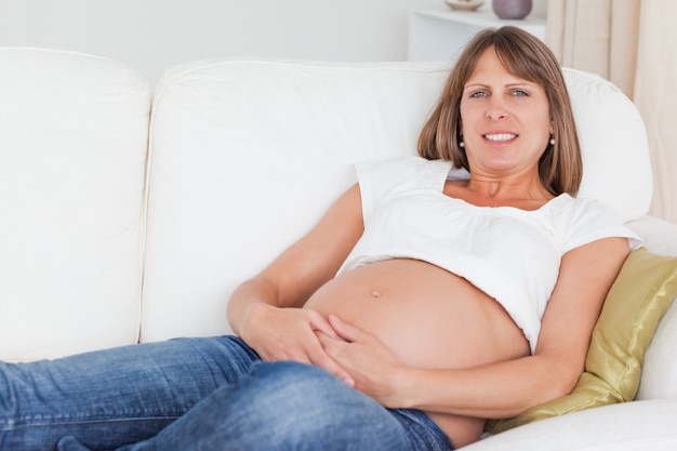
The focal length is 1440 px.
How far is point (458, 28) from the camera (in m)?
4.127
